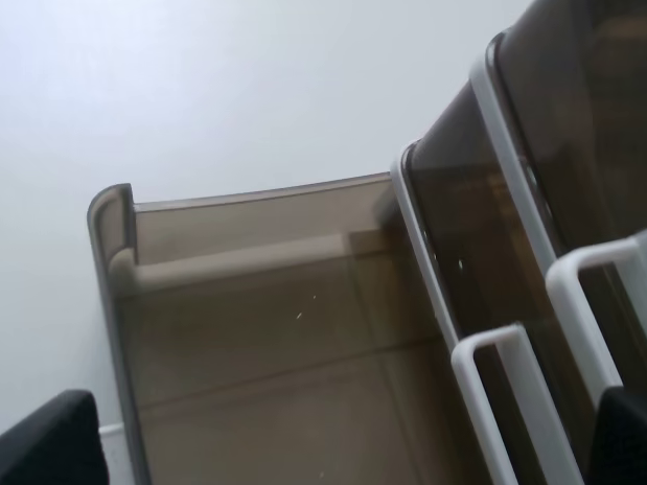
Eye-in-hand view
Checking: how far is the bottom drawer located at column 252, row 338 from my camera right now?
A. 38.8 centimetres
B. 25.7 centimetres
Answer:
A
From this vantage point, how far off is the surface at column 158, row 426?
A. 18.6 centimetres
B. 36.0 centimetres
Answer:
B
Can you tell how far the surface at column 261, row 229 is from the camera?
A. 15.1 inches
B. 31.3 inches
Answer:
A
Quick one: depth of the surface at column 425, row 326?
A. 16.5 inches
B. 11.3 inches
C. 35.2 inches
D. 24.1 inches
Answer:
A
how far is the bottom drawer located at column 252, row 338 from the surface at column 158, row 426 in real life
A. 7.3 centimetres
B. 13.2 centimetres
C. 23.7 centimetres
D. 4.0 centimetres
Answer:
A
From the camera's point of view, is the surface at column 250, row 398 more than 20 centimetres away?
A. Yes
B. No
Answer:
A
